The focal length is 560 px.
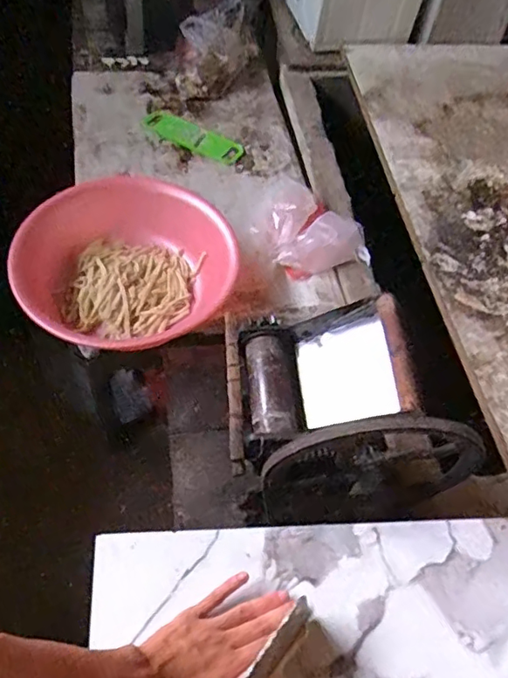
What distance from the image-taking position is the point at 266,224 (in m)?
1.266

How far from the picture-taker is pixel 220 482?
0.894m

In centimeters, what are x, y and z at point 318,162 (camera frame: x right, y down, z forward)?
(15.9, -44.4, 146.8)

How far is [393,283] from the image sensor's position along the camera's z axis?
121.9cm

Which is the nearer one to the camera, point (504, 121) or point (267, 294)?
point (267, 294)

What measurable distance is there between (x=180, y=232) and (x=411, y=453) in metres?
0.736

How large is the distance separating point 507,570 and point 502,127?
1304 mm

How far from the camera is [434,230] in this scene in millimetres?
1319

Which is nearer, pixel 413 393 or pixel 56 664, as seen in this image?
pixel 56 664

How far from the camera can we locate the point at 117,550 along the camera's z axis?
606 mm

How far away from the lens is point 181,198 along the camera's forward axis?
117.5 centimetres

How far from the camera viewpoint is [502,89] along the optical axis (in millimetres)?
1681

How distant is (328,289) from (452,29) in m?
1.066

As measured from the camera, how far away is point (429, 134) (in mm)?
1552

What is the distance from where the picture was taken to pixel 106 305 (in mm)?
1113

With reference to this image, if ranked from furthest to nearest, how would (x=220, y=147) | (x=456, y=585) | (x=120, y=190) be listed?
(x=220, y=147) → (x=120, y=190) → (x=456, y=585)

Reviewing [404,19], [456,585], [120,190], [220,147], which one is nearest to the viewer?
[456,585]

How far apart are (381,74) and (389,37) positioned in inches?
5.81

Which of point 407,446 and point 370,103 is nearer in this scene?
point 407,446

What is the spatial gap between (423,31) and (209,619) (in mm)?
1781

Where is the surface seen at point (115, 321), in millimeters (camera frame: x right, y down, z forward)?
(-275, -33, 1105)

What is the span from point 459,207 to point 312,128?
0.452 m

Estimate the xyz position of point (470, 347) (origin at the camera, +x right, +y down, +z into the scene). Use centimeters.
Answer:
(41.3, 1.8, 111.4)
